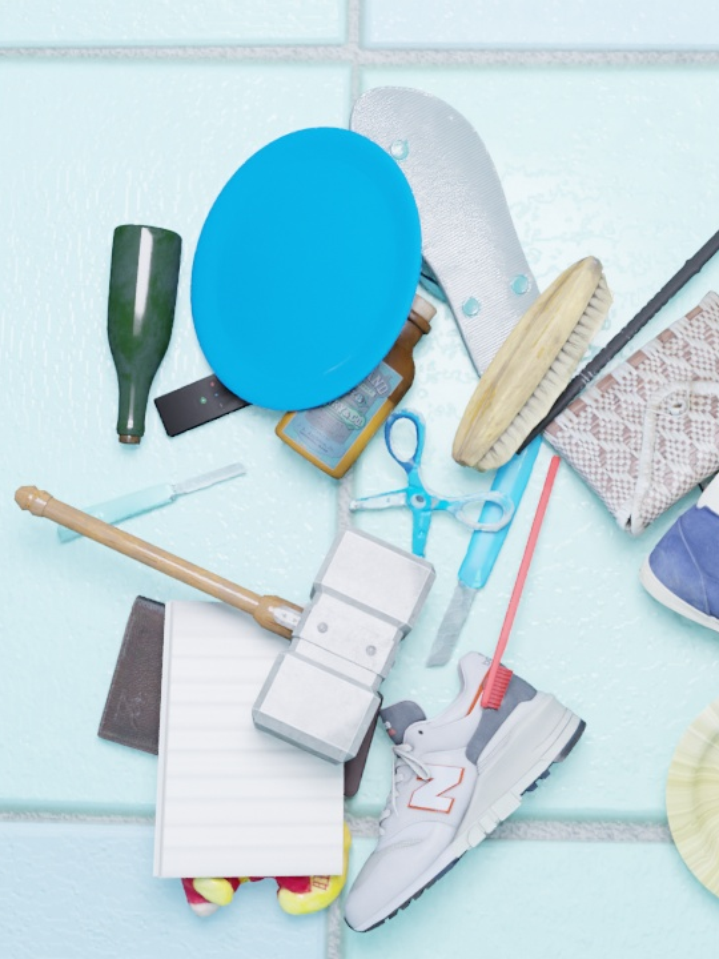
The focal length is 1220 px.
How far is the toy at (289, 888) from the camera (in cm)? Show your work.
Edge pixels: (187, 902), (351, 845)
Physical size across the view ≈ 13.8 cm
Size in pixels = √((351 - 187)² + (902 - 845)²) = 174 px
Distance from the camera = focal length × physical size / size in pixels = 1220 × 13.8 / 174 = 96.8 cm
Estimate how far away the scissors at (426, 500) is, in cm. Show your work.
Edge pixels: (391, 413), (509, 523)
Physical size across the view ≈ 12.9 cm
Size in pixels = √((509 - 391)² + (523 - 413)²) = 161 px
Distance from the camera = focal length × physical size / size in pixels = 1220 × 12.9 / 161 = 97.8 cm
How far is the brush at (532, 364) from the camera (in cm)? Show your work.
Edge pixels: (599, 261), (463, 465)
Physical size across the view ≈ 19.1 cm
Size in pixels = √((599 - 463)² + (465 - 261)²) = 245 px
Distance from the camera = focal length × physical size / size in pixels = 1220 × 19.1 / 245 = 95.1 cm
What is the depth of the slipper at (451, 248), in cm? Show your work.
Edge pixels: (367, 90), (499, 349)
Physical size across the view ≈ 23.5 cm
Size in pixels = √((499 - 367)² + (349 - 90)²) = 291 px
Distance from the camera = focal length × physical size / size in pixels = 1220 × 23.5 / 291 = 98.5 cm
